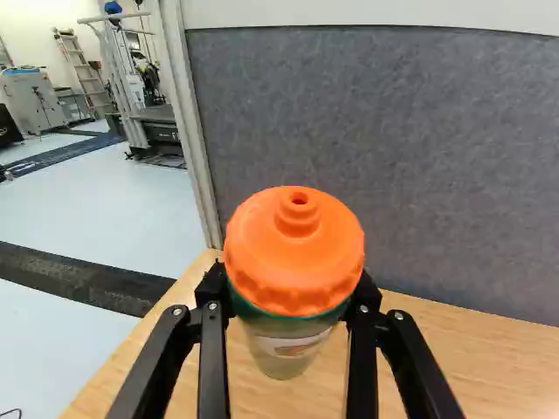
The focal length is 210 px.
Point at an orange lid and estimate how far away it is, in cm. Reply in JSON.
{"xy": [293, 250], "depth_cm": 8.8}
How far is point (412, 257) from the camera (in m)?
0.438
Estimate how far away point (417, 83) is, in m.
0.289
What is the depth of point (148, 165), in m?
2.872
